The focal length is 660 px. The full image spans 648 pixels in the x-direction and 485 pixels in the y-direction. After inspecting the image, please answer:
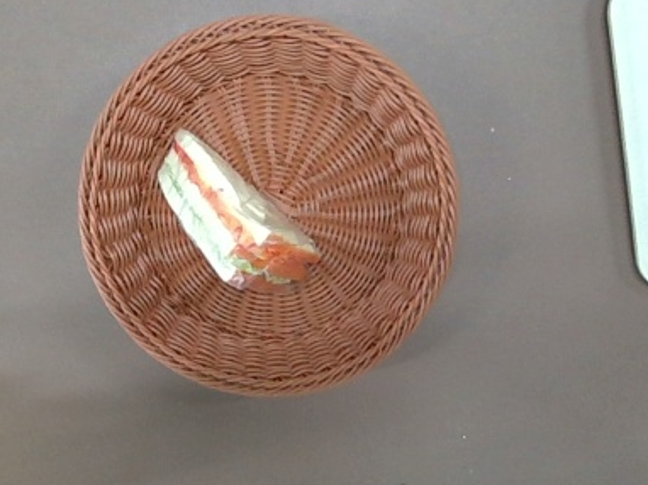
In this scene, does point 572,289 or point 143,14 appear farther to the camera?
point 572,289

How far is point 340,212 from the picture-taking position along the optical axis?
0.55m

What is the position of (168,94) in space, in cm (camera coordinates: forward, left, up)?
(51.7, 12.2, 11.5)

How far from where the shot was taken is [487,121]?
1.848 ft

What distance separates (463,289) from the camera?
585 millimetres

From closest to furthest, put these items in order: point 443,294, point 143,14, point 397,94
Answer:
point 397,94
point 143,14
point 443,294

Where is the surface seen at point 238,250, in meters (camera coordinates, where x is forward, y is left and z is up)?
(0.438, 0.058, -0.006)

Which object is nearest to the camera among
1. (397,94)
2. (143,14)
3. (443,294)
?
(397,94)

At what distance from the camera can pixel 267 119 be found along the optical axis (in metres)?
0.54

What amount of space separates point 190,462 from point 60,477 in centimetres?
12.9

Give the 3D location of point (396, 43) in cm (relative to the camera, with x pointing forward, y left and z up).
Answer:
(55.0, -5.6, 15.9)

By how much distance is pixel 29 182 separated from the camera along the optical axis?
1.814 feet

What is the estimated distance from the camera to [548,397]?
60.4 cm

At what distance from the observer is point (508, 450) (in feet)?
2.00

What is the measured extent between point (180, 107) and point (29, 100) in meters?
0.13

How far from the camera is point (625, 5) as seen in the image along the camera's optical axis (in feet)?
1.81

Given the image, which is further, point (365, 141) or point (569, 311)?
point (569, 311)

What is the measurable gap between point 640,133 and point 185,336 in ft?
1.35

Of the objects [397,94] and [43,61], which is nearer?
[397,94]

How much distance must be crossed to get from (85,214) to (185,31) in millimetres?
169

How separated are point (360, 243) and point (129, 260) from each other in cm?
19.3

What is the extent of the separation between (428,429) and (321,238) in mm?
208

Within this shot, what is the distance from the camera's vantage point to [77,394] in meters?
0.58
